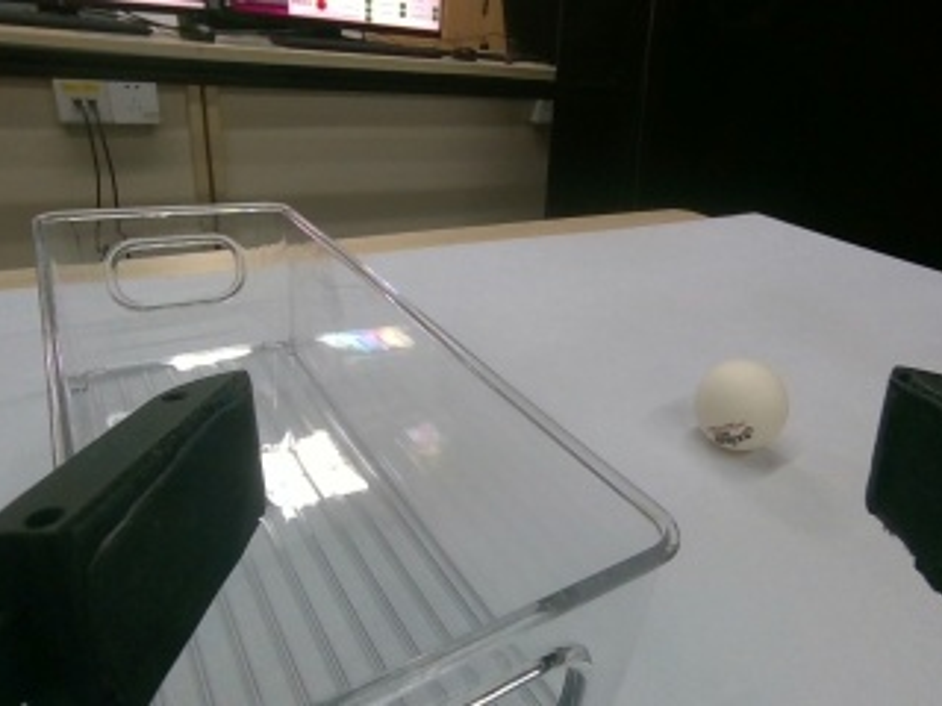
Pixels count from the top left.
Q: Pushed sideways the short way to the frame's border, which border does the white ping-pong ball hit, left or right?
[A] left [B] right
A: B
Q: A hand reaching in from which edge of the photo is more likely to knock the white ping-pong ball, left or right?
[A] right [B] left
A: A
